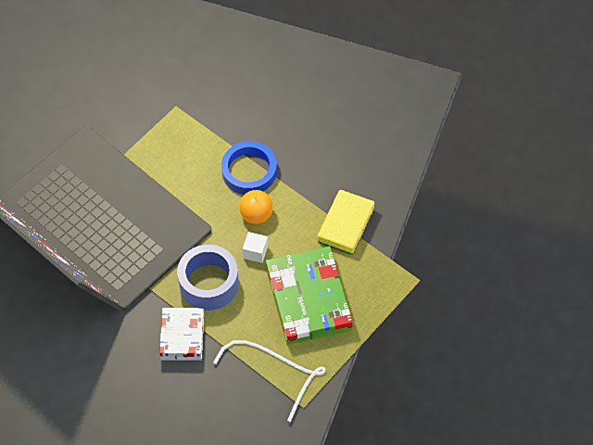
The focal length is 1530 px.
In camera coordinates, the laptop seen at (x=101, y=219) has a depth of 2.72 m.
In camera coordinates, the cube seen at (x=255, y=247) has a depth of 2.66 m.
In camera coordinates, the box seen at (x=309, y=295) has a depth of 2.61 m.
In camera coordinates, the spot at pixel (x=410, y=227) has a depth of 3.59 m.
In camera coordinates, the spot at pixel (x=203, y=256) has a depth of 2.65 m.
